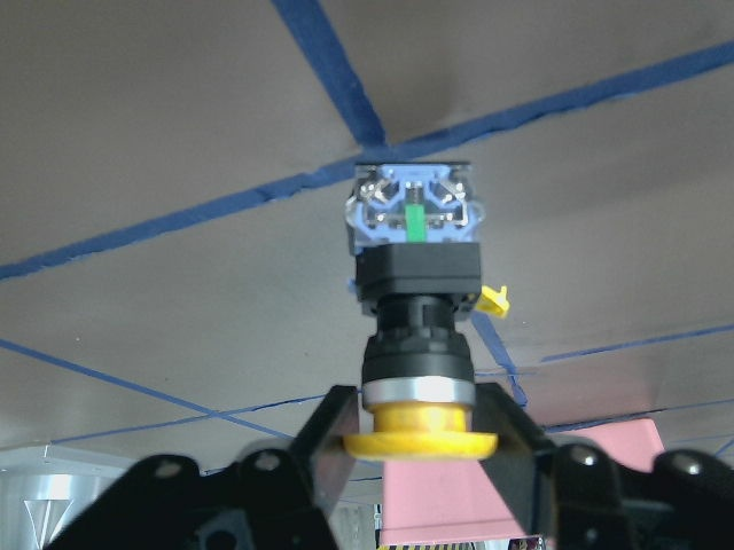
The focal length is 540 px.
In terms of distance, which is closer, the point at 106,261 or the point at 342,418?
the point at 342,418

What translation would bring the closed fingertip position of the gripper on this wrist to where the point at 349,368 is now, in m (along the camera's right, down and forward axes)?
(-0.029, 0.025, 0.196)

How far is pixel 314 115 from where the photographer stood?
0.15m

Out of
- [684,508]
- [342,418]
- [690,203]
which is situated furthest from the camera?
[690,203]

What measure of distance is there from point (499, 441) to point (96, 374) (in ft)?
0.95

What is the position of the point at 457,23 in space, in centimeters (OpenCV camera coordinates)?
(2.0, -6.1, 13.0)

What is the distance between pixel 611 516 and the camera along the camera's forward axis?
8.2 cm

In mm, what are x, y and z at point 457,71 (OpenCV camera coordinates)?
(22, -54, 143)

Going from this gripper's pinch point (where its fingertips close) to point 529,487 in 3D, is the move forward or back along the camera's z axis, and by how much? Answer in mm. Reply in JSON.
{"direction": "back", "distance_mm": 47}

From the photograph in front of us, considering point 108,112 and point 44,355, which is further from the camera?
point 44,355

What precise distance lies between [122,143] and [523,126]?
0.395ft

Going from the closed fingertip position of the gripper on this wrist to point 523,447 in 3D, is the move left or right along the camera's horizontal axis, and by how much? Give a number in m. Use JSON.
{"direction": "right", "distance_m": 0.020}

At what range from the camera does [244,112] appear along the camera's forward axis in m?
0.15

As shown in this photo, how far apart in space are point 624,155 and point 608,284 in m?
0.10

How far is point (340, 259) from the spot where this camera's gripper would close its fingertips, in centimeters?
8.6

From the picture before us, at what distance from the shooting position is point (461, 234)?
0.463ft

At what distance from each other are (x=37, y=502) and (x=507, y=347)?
0.52 metres

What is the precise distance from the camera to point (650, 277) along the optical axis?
261mm

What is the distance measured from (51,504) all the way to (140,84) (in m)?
0.58

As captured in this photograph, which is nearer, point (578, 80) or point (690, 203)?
point (578, 80)

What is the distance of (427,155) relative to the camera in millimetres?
172

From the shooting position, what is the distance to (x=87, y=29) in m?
0.12

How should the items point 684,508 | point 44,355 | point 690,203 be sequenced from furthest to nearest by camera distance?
1. point 44,355
2. point 690,203
3. point 684,508

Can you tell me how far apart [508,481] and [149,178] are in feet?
0.46

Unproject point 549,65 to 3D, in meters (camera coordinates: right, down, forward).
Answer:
(0.046, -0.055, 0.143)

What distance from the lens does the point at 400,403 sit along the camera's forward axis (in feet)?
0.42

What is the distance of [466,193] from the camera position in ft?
0.47
